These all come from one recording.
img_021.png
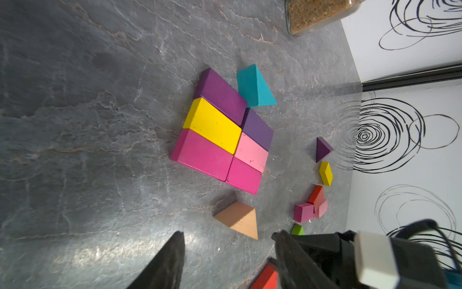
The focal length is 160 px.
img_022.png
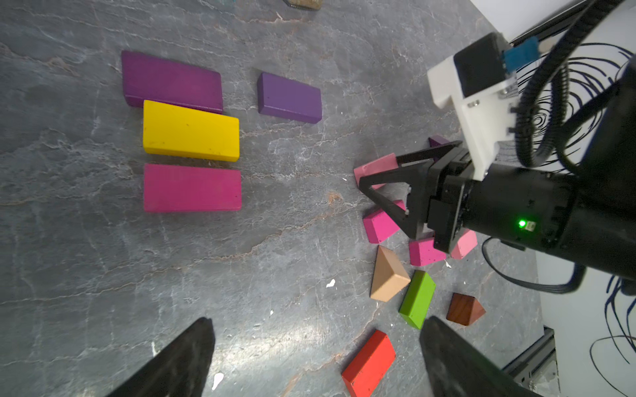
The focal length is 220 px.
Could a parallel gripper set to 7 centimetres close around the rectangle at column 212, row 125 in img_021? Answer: yes
